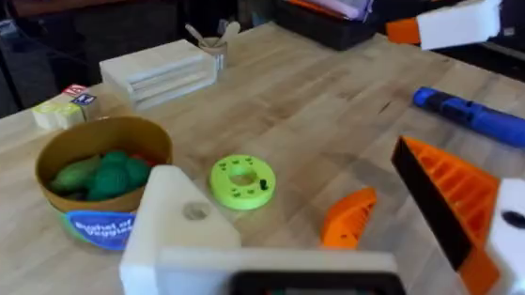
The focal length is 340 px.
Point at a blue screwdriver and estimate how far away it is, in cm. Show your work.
Location: (476, 117)
Opposite edges: (473, 131), (483, 104)
Span in pixels = sqrt((483 - 473)^2 + (131 - 104)^2) = 29 px
Physical span ≈ 4.9 cm
Distance from the camera = focal length * physical span / span in pixels = 340 * 4.9 / 29 = 57.4 cm
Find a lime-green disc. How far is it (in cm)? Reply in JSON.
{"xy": [241, 180], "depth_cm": 46.8}
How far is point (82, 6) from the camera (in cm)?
136.4
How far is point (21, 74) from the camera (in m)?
2.235
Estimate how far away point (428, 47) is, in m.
0.334
